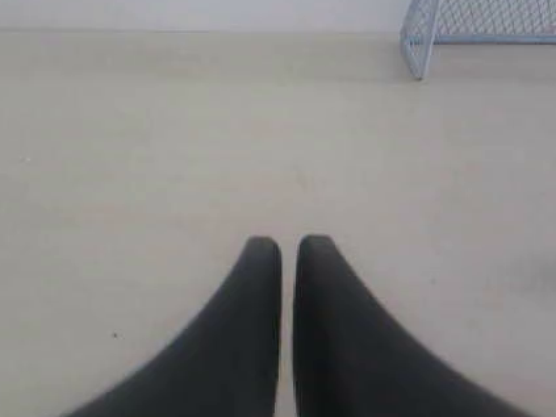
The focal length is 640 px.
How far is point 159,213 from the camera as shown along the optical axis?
1.395 feet

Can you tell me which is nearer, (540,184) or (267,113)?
(540,184)

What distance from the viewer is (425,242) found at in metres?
0.410

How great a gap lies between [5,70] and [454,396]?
593mm

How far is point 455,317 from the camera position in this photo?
1.188 feet

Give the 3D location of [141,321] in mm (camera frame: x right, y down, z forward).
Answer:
(-72, 59, 355)

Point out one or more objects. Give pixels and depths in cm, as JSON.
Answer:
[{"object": "goal", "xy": [532, 5], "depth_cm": 64.3}]

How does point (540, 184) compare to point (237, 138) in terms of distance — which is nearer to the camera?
point (540, 184)

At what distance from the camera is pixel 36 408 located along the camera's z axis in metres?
0.313

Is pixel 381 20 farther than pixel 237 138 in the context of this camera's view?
Yes

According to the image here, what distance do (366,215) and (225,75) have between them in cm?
22.8

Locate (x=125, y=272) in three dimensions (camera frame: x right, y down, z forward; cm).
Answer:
(-8.8, 3.7, 38.2)

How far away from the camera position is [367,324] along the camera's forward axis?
0.086m

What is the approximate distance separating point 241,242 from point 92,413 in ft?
1.124

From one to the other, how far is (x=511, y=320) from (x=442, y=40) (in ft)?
1.247

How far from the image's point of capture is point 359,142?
19.77 inches

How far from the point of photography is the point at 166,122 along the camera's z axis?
0.516 metres

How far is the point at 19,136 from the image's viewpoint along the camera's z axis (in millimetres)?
494
